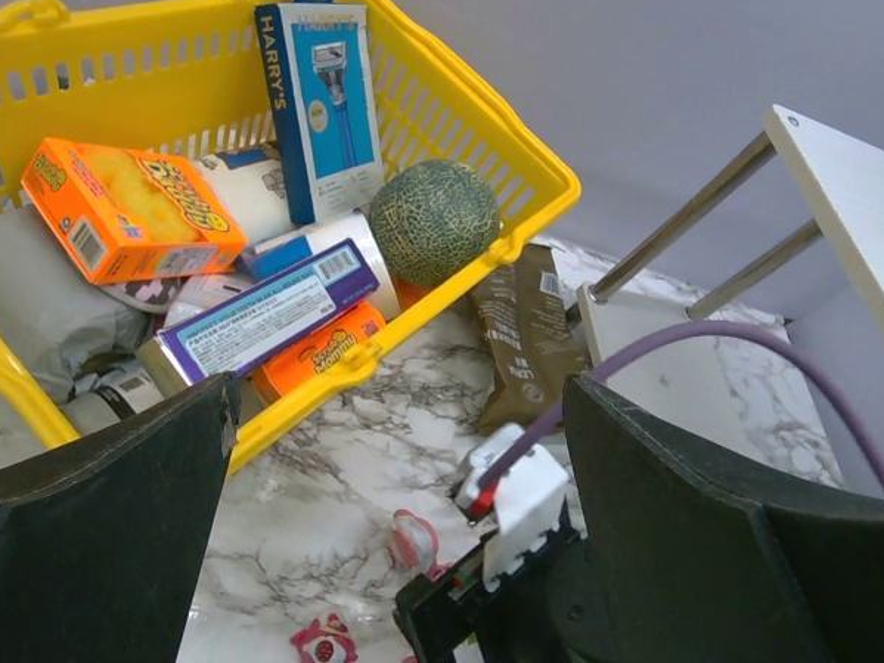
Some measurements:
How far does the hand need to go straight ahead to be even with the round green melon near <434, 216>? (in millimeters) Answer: In the pointing direction, the distance still to close between the jaws and the round green melon near <434, 216> is 293 mm.
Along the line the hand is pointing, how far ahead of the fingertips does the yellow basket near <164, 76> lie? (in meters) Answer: Depth-wise, along the approach, the yellow basket near <164, 76> lies in front of the fingers by 0.371 m.
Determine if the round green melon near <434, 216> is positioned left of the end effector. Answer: no
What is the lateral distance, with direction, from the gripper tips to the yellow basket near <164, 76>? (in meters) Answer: Taken left-right from the claw, the yellow basket near <164, 76> is located 0.205 m to the left.
